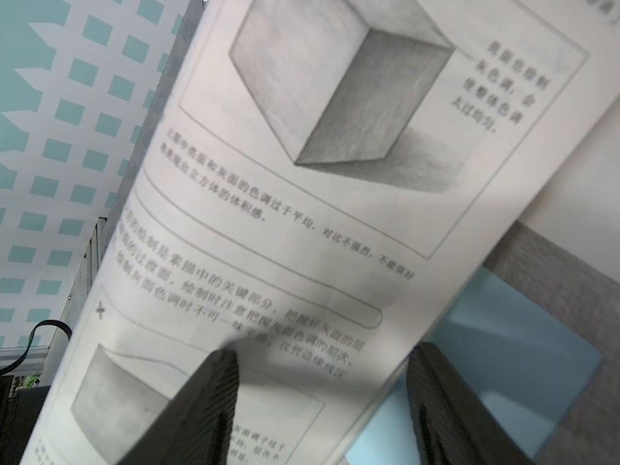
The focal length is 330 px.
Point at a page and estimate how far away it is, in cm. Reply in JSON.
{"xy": [419, 45], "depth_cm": 7.1}
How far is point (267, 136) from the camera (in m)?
0.08
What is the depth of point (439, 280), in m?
0.10
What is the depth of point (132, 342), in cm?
9.7
